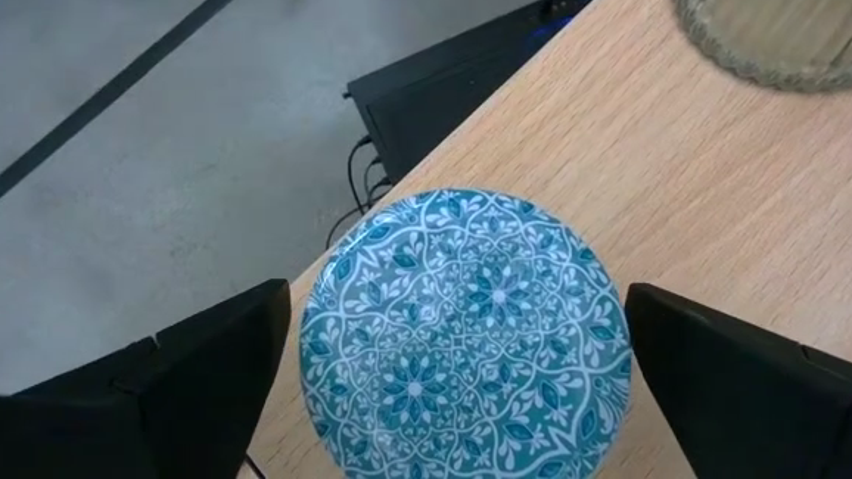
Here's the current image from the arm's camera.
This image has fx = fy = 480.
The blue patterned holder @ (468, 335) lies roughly 0.03 m from the fingertips.
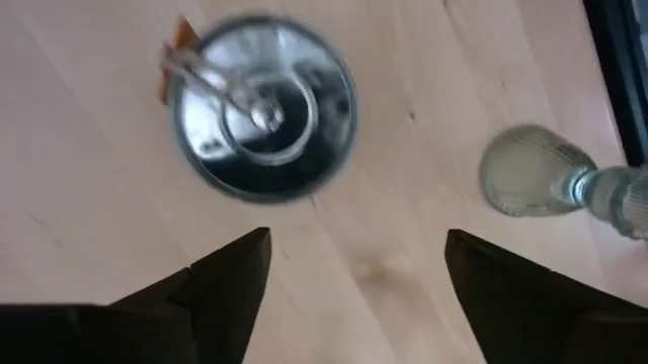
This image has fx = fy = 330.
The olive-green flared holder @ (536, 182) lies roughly 0.17 m from the fingertips.
